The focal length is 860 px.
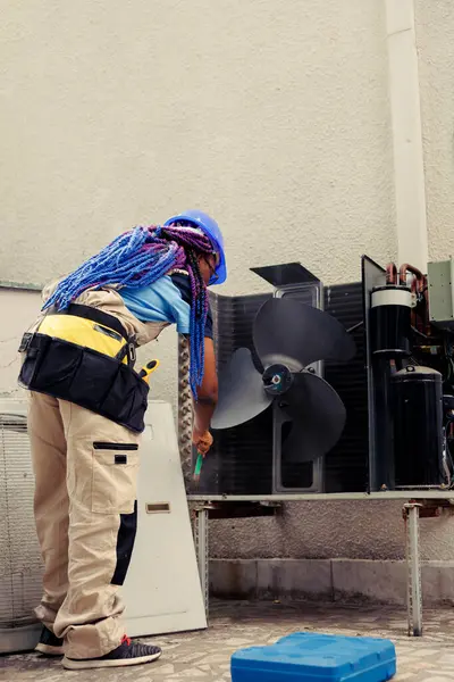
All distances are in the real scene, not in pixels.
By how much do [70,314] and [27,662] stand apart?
1428 millimetres

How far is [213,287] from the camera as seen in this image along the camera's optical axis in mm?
5605

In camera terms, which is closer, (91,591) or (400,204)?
(91,591)

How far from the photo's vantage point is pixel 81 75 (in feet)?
20.9

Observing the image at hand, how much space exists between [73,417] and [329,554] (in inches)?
94.0

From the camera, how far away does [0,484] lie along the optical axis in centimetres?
387

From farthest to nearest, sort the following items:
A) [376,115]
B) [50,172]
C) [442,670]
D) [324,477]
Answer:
[50,172] → [376,115] → [324,477] → [442,670]

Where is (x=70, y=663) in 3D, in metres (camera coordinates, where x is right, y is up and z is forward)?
(-0.59, -1.23, 3.27)

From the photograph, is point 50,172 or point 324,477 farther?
point 50,172

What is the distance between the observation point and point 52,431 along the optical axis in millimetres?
3506

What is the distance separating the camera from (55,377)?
3.31 metres

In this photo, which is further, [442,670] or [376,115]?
[376,115]

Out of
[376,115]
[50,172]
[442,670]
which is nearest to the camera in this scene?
[442,670]

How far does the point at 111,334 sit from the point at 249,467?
1.73 m

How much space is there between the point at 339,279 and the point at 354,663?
9.99ft

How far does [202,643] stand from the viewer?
3.77 meters

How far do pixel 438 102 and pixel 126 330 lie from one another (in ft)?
9.40

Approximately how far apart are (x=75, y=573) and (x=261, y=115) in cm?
350

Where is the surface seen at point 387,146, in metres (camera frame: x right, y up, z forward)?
(0.99, 1.20, 5.29)

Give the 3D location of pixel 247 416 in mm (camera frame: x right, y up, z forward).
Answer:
(112, -401, 4559)

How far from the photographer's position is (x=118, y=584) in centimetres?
338

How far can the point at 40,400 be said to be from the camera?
347cm

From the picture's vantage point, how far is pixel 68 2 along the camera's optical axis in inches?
256
